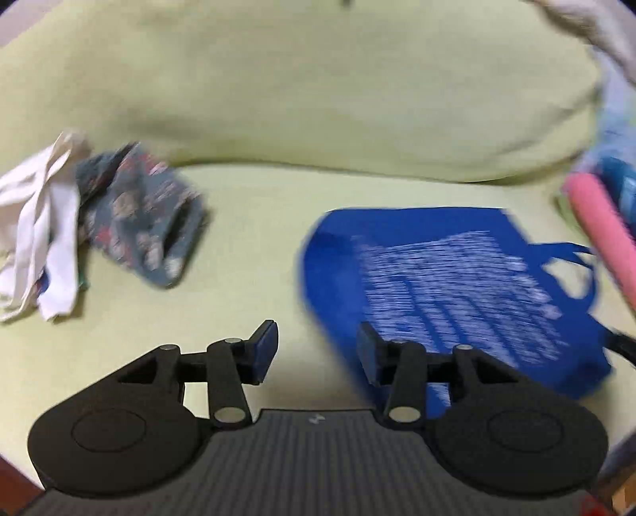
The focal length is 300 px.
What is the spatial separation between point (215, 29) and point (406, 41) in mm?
330

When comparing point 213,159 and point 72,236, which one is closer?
point 72,236

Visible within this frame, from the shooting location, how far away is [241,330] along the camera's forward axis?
31.2cm

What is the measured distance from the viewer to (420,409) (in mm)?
65

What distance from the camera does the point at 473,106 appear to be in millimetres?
463

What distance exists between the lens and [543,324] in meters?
0.295

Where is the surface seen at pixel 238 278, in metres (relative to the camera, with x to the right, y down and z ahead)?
(-0.101, 0.017, 0.363)

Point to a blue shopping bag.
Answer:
(449, 286)

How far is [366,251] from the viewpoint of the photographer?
347 mm

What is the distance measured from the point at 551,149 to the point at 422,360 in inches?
29.06

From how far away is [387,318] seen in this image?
28.9 centimetres

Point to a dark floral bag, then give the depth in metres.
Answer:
(138,214), 0.322 metres

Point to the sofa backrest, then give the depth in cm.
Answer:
(301, 87), 45.2 cm

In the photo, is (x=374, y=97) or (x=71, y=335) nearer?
(x=71, y=335)

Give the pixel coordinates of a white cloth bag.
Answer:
(39,230)

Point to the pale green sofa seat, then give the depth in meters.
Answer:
(254, 222), 0.442 meters

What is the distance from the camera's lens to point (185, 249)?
13.48 inches

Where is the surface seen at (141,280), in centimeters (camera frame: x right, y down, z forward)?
(-24.1, 2.2, 35.1)

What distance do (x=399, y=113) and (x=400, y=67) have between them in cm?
9.2

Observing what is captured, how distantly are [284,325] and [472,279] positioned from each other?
0.238 meters

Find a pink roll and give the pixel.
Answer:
[600,230]

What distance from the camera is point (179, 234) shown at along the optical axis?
1.169 ft

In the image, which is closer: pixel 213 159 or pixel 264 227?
pixel 264 227
